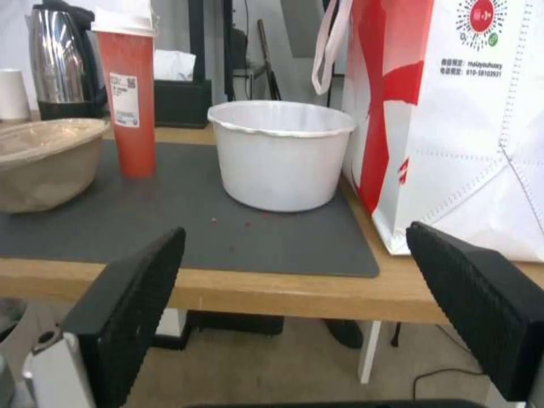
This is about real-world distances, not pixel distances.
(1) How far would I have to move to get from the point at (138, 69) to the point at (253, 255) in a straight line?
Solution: Straight line: 28.8 centimeters.
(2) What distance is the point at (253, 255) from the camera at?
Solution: Roughly 31.0 centimeters from the viewpoint.
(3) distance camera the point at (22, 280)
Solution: 26.9 centimeters.
